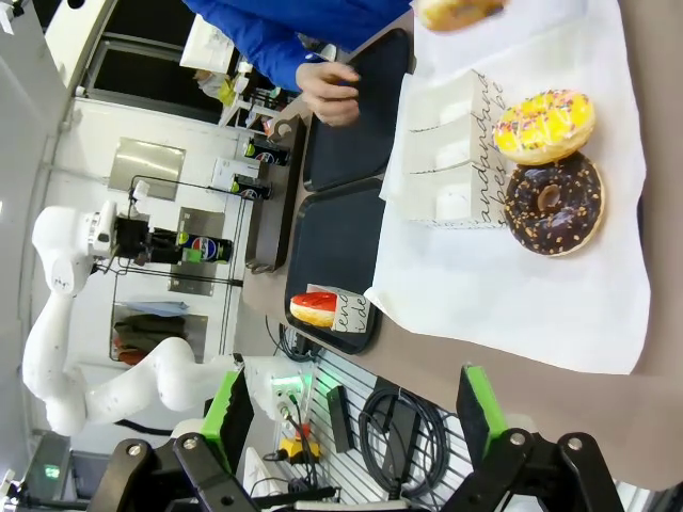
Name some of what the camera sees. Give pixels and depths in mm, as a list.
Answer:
- white paper (502, 289): 338 mm

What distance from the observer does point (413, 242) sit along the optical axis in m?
0.440

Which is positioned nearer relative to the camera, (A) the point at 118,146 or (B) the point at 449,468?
(B) the point at 449,468

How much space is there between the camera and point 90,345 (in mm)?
3321

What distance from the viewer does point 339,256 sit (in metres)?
0.622

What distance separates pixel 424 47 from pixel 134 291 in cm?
368.4

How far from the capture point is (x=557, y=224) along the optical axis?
0.902 feet

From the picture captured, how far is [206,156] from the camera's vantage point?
3575mm

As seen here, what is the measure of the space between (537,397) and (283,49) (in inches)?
27.00

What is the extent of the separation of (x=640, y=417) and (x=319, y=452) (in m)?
0.817

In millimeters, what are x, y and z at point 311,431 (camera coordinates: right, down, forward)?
(-63, 418, 938)

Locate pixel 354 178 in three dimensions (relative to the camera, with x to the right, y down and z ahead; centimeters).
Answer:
(3.0, -14.3, 61.1)

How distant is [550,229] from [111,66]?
14.126 ft

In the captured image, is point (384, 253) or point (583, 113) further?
point (384, 253)

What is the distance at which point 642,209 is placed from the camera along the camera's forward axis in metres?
0.229

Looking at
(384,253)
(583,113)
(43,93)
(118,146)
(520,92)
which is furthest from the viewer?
(118,146)

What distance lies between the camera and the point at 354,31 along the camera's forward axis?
0.678 metres

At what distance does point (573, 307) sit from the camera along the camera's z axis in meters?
0.268
